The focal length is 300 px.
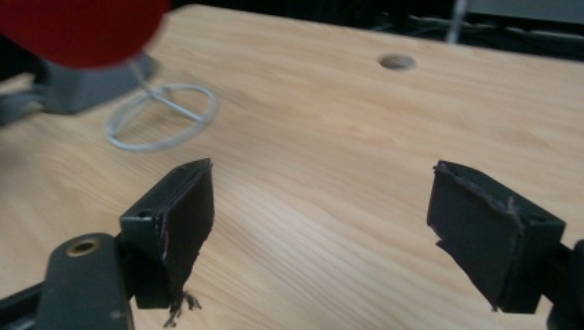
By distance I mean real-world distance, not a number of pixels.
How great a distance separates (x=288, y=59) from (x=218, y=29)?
0.22m

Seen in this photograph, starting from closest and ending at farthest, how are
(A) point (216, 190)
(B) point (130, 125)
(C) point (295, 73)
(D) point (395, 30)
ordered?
(A) point (216, 190) < (B) point (130, 125) < (C) point (295, 73) < (D) point (395, 30)

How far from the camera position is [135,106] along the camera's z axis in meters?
0.41

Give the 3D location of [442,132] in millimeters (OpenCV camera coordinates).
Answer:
(156, -33, 308)

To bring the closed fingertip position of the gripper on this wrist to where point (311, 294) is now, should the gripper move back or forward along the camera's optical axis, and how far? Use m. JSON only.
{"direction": "forward", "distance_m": 0.091}

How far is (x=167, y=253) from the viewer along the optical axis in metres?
0.07

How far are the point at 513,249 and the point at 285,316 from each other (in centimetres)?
16.3

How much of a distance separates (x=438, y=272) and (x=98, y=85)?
47.6cm

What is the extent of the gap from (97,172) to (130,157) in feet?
0.12

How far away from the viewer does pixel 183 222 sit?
0.244 ft

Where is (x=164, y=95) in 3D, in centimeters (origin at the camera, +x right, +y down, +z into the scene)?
(-18.0, -9.8, 42.3)

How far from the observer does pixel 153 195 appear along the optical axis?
0.235ft

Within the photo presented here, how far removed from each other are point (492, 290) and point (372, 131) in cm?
26.1

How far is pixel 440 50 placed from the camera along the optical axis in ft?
1.44

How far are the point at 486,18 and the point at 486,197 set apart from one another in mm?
2046

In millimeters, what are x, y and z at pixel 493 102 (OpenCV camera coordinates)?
(229, -70, 336)

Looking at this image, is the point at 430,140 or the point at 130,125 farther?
the point at 130,125

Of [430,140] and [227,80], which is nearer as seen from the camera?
[430,140]

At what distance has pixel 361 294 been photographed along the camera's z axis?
20.1cm

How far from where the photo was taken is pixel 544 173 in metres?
0.26

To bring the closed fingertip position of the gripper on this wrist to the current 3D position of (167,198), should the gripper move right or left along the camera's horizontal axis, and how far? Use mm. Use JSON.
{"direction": "left", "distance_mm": 38}

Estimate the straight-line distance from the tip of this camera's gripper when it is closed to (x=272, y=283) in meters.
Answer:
0.13

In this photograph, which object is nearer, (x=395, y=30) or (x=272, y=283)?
(x=272, y=283)

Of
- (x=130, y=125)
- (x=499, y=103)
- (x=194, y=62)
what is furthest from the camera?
(x=194, y=62)

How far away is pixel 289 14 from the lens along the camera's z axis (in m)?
1.63

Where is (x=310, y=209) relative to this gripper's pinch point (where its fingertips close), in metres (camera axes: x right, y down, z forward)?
(0.007, 0.032, 0.143)

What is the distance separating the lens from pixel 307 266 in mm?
219
